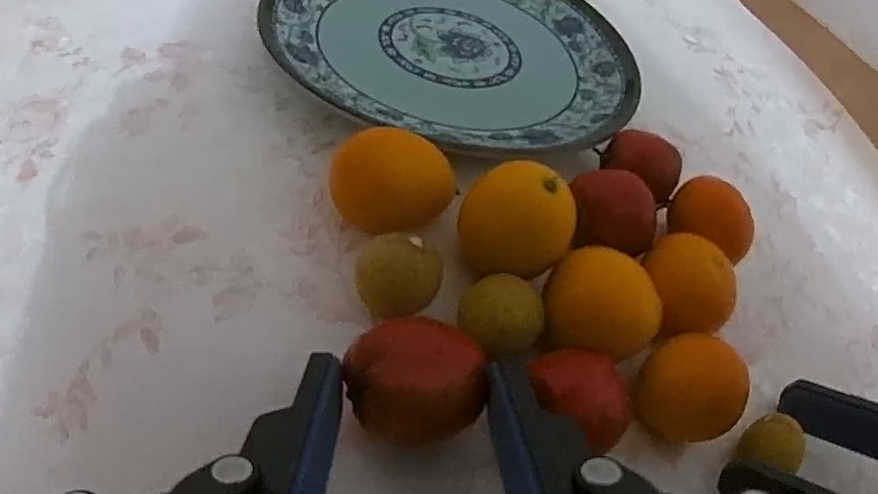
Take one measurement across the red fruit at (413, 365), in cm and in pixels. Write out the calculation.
True span ≈ 3.0 cm
Edge pixels: (407, 317), (425, 444)
Span in pixels = √((425 − 407)² + (444 − 317)²) = 128 px
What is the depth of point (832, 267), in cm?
19.8
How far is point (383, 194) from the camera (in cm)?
15.0
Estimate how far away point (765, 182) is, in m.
0.225
